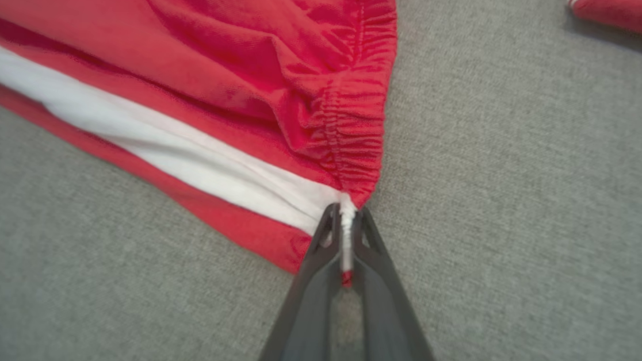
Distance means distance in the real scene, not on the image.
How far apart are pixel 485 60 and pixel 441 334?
10.6 cm

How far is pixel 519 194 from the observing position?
9.0cm

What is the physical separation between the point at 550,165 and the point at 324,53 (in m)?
0.09

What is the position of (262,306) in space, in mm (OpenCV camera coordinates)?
(-18, 39, 87)

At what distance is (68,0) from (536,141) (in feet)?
0.68

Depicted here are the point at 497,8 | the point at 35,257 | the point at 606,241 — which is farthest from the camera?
the point at 497,8

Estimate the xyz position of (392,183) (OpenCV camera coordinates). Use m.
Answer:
(0.024, 0.001, 0.096)

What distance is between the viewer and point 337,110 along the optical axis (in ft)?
0.30

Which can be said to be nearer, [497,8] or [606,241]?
[606,241]

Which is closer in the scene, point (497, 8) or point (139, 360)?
point (139, 360)

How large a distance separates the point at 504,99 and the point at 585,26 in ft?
0.21

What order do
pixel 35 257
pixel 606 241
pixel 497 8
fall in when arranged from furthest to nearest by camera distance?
pixel 497 8 > pixel 35 257 > pixel 606 241

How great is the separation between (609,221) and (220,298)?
127 millimetres

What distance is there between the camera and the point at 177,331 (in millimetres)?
88

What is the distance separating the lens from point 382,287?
6.5cm

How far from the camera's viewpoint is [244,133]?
106mm

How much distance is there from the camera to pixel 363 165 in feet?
0.30

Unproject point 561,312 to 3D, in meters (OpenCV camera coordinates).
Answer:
(0.070, 0.038, 0.076)

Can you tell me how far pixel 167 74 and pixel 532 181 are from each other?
0.14m

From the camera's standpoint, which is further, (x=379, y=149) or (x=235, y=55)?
(x=235, y=55)

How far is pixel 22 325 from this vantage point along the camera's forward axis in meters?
0.10

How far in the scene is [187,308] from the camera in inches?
3.54

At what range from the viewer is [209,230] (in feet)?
0.32
